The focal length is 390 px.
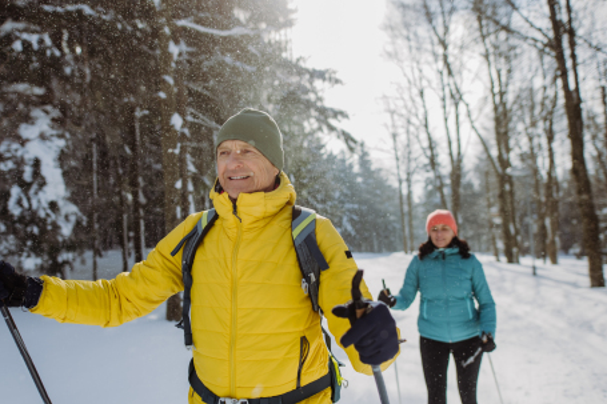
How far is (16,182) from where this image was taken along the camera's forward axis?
22.9 feet

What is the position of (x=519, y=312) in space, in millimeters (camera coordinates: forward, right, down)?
(9566, 5085, 2635)

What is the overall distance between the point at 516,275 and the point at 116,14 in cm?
1454

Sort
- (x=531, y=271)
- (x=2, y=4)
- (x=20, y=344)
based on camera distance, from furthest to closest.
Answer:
1. (x=531, y=271)
2. (x=2, y=4)
3. (x=20, y=344)

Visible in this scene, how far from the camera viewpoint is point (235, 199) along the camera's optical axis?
5.96ft

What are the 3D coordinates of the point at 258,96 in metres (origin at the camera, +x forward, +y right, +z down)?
(9.98, -1.18, -2.67)

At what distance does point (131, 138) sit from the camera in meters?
10.4

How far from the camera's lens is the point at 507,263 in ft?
63.9

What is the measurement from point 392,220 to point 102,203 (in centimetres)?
4618

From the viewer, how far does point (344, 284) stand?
63.8 inches

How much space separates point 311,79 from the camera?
1157cm

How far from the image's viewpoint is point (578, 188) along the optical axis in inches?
421

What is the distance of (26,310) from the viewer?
5.99 ft

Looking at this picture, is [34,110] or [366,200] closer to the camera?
[34,110]

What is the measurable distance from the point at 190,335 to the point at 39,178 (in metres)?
7.17

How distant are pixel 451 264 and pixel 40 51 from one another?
309 inches

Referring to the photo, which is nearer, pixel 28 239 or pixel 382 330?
pixel 382 330

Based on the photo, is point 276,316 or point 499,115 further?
point 499,115

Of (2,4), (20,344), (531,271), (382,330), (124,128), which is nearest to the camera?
(382,330)

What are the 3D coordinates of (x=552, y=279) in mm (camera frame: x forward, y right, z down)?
(12549, 7634, 2402)

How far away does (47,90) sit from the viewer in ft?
23.9

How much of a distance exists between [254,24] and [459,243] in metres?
8.31

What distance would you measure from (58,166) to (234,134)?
23.4 ft
